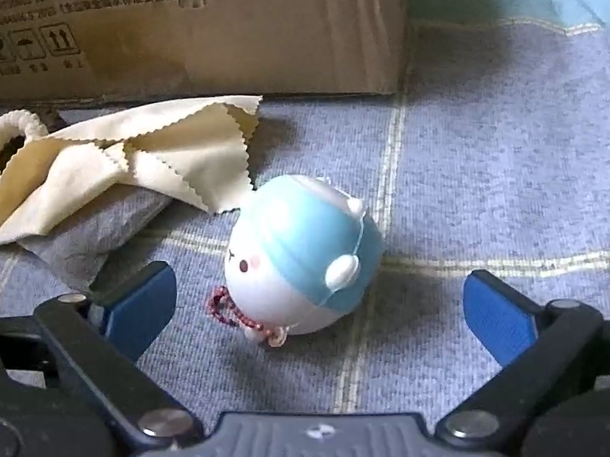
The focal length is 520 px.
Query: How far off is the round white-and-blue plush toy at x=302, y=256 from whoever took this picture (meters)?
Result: The round white-and-blue plush toy at x=302, y=256 sits about 0.127 meters away.
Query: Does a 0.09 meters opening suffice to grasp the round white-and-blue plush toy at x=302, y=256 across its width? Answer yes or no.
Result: Yes.
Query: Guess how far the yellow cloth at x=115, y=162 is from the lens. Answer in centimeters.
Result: Roughly 19.8 centimeters from the viewpoint.
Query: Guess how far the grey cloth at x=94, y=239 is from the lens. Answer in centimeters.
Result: Close to 18.2 centimeters.
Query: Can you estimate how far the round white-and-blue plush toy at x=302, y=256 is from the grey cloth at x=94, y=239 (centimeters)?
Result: Straight line: 9.8 centimeters.
